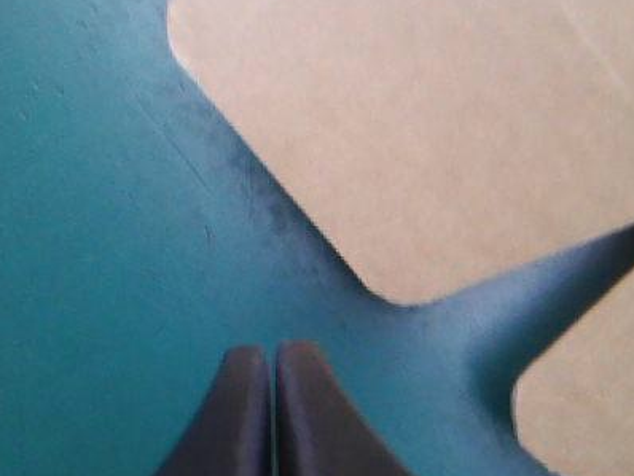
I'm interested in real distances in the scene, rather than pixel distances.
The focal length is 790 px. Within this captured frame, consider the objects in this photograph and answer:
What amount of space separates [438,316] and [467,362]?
19 mm

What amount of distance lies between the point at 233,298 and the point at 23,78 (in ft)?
0.401

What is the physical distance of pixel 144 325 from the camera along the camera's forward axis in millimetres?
297

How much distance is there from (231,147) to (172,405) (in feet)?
0.328

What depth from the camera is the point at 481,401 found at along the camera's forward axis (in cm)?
29.1

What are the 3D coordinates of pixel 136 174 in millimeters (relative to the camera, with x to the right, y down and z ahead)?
(-70, -25, 301)

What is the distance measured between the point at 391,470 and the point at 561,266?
0.225m

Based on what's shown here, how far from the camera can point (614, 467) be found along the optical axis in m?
0.268

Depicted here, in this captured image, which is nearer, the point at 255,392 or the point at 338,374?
the point at 255,392

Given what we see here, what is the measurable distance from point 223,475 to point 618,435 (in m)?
0.216

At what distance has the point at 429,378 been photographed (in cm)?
29.2

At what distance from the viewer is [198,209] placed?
299 millimetres

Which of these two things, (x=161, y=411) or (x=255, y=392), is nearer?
(x=255, y=392)

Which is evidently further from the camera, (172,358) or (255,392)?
(172,358)

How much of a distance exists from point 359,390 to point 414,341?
1.07 inches

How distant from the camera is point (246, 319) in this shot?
0.296 metres

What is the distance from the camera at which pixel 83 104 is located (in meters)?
0.304

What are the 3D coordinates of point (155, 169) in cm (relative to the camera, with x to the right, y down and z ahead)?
(-6.3, -2.7, 30.1)

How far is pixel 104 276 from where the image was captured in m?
0.299

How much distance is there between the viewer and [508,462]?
289mm

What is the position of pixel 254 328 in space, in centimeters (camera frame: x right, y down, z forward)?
(-2.4, 3.4, 29.5)
